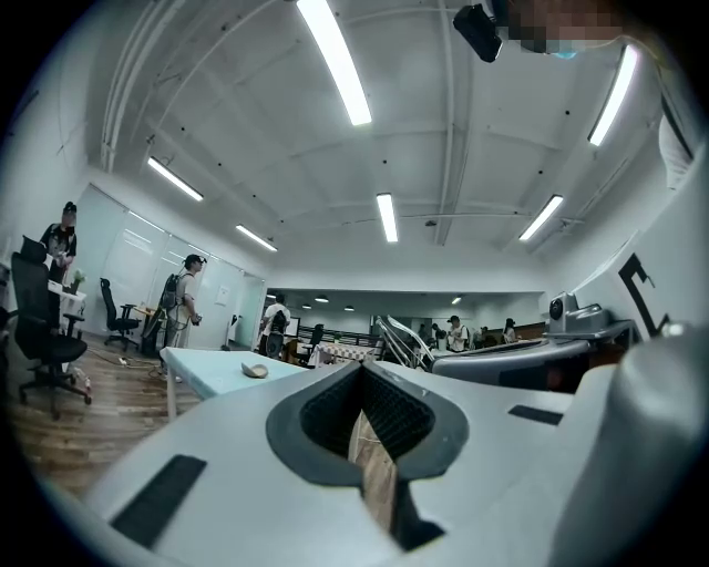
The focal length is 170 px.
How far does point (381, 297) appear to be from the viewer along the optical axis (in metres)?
5.272

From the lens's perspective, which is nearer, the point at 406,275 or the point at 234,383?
the point at 234,383

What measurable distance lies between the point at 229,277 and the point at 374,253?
386.1 centimetres

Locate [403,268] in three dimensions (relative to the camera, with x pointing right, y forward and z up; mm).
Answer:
(1127, 3920, 304)

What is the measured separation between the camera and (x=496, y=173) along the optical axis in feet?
6.053

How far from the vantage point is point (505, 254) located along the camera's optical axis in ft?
10.616

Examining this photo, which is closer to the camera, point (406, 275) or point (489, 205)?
point (489, 205)

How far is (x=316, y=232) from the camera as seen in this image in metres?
4.460

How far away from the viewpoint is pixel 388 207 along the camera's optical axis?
2.129 metres

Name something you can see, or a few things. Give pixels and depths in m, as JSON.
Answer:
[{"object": "table", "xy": [216, 371], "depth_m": 0.676}]

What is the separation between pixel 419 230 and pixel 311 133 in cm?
298.0

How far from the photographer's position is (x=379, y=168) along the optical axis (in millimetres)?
2376

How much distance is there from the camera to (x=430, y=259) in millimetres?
3775

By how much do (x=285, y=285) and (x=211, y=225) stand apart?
8.512 feet

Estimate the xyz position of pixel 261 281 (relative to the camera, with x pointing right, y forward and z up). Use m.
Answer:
(-2.970, 4.839, -0.021)

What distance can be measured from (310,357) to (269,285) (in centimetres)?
320.6

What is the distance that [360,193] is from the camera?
2.959 meters
